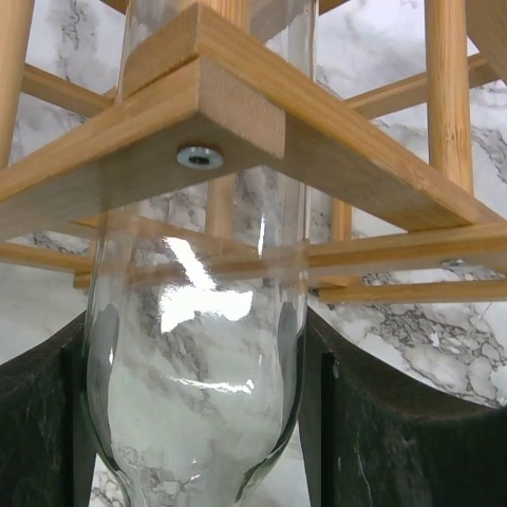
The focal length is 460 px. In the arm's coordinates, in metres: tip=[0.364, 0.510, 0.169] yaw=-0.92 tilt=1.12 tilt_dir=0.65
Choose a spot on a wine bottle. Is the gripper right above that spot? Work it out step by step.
Wine bottle: pixel (203, 360)
Going straight down, the gripper lands at: (202, 314)
Error right in the picture: about 0.002 m
Error up in the picture: about -0.015 m
Picture right, in the arm's axes = (cos(yaw), sin(yaw)) = (cos(-0.92), sin(-0.92)) = (0.606, -0.796)
Picture up, in the arm's axes = (-sin(yaw), cos(yaw)) = (0.796, 0.606)
Move = error right * picture right + error up * picture up = 0.002 * (0.606, -0.796) + (-0.015) * (0.796, 0.606) = (-0.011, -0.011) m
Goal = tip + move = (0.364, 0.510) + (-0.011, -0.011) = (0.353, 0.499) m
Length of the move = sqrt((-0.011)^2 + (-0.011)^2) = 0.016 m
Lined up (within 0.02 m)? 0.016 < 0.02, so yes
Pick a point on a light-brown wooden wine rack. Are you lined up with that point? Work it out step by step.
Light-brown wooden wine rack: pixel (212, 116)
Going straight down, the gripper lands at: (202, 314)
Error right in the picture: about 0.006 m
Error up in the picture: about 0.016 m
Picture right, in the arm's axes = (cos(yaw), sin(yaw)) = (cos(-0.92), sin(-0.92)) = (0.606, -0.796)
Picture up, in the arm's axes = (-sin(yaw), cos(yaw)) = (0.796, 0.606)
Move = error right * picture right + error up * picture up = 0.006 * (0.606, -0.796) + 0.016 * (0.796, 0.606) = (0.016, 0.005) m
Goal = tip + move = (0.364, 0.510) + (0.016, 0.005) = (0.380, 0.515) m
Length of the move = sqrt(0.016^2 + 0.005^2) = 0.017 m
Lined up (within 0.02 m)? 0.017 < 0.02, so yes
